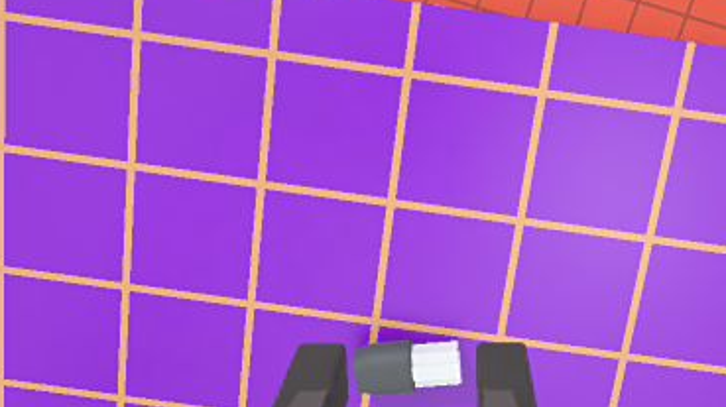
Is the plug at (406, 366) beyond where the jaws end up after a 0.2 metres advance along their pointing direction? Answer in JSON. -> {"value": false}
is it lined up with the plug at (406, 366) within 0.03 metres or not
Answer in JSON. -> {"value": false}
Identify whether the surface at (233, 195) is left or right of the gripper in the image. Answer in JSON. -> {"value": "left"}
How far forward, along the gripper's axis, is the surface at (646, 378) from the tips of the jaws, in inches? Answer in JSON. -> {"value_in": 3.8}
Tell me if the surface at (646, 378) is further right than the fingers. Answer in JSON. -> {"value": true}
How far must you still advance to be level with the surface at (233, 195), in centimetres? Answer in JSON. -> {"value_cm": 9.7}
